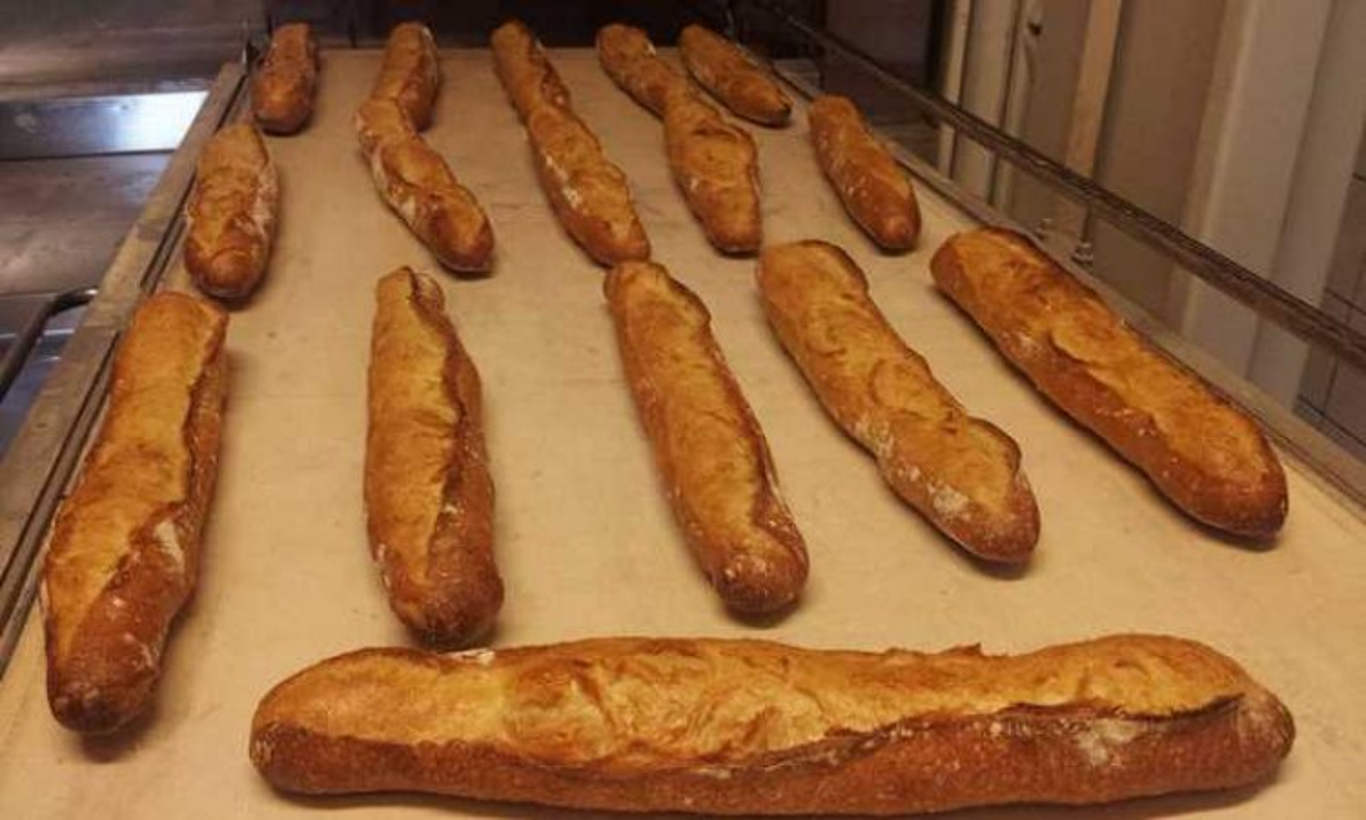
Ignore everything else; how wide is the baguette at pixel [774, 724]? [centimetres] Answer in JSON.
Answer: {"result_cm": 8}
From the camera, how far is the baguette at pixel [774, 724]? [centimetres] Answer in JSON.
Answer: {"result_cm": 94}
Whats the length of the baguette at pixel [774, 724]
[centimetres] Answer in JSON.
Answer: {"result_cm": 49}
